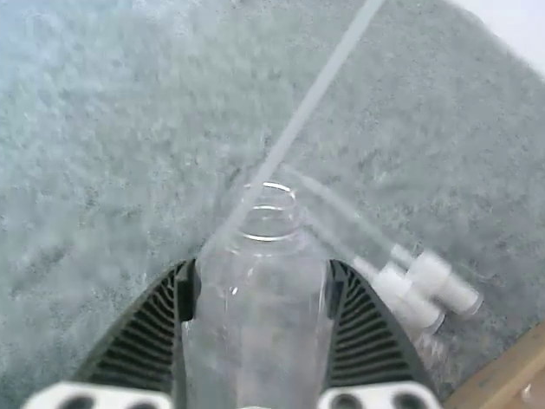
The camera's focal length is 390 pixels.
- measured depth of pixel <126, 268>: 22.2 centimeters.
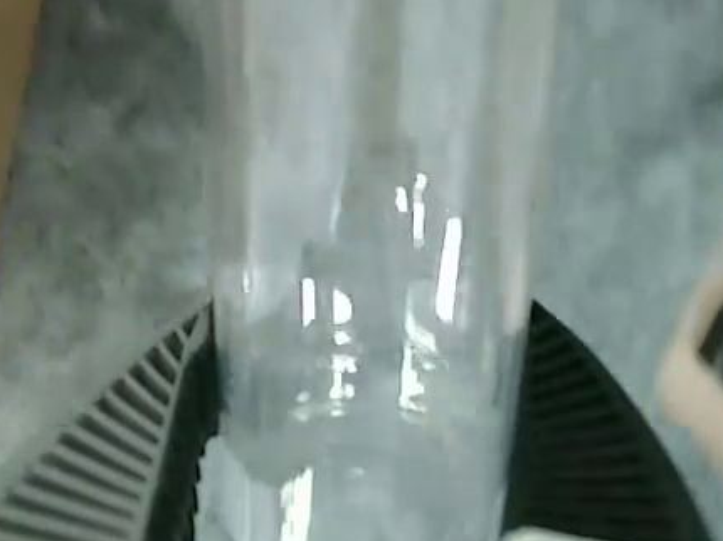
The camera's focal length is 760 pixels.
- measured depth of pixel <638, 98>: 14.6 centimeters.
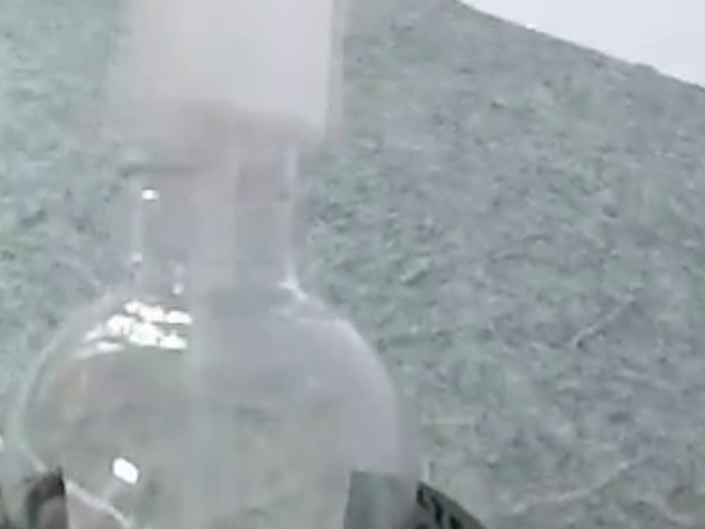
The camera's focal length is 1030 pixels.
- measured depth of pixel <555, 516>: 32.1 centimeters.
